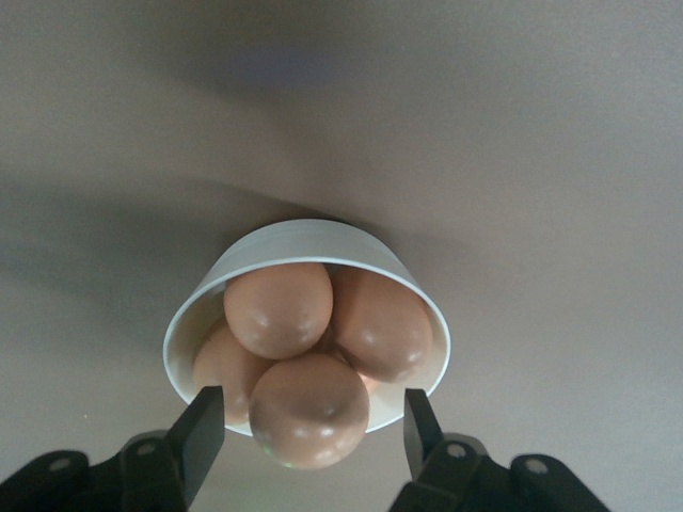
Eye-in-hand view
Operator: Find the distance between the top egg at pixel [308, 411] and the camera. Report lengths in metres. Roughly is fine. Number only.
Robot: 0.14
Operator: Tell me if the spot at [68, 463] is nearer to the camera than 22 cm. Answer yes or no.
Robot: yes
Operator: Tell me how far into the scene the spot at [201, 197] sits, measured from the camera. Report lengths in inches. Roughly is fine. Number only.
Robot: 7
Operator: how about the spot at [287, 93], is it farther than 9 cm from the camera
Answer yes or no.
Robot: yes
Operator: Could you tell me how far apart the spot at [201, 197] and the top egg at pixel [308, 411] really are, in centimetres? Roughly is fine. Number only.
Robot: 10
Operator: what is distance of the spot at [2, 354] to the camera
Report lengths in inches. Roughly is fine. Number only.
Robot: 9
